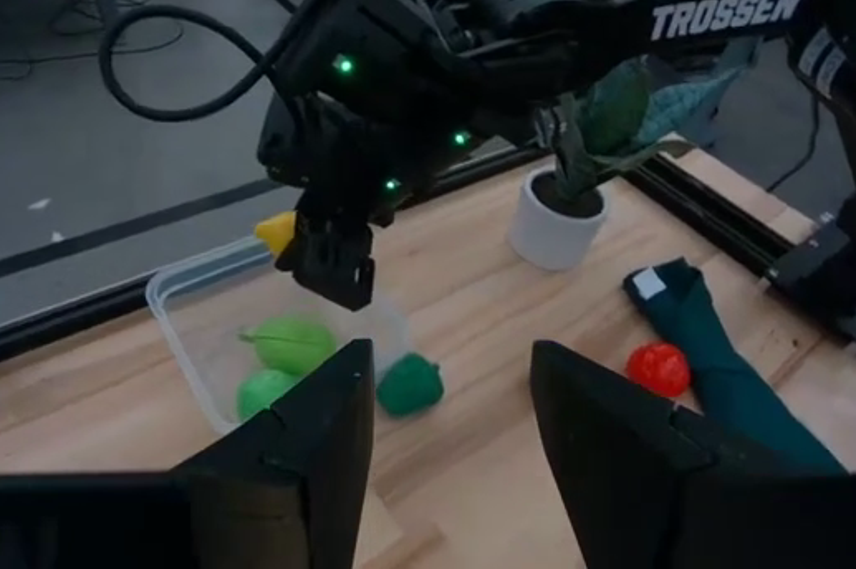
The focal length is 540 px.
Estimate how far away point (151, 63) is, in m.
2.42
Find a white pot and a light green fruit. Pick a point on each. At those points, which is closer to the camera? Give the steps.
White pot: pixel (552, 237), depth ≈ 58.0 cm
Light green fruit: pixel (293, 343), depth ≈ 43.9 cm
Comparison: 43.9 < 58.0
Answer: light green fruit
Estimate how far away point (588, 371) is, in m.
0.09
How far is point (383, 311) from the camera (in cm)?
45.3
